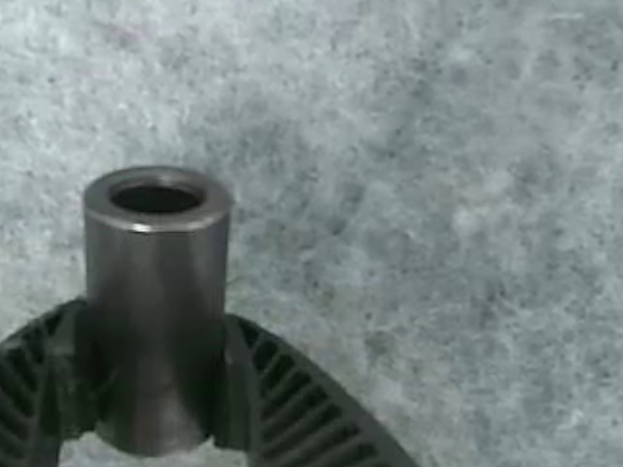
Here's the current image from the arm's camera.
- the dark sleeve breadth (cm): 1.8
- measured depth of the dark sleeve (cm): 11.2
- length (the dark sleeve) (cm): 4.1
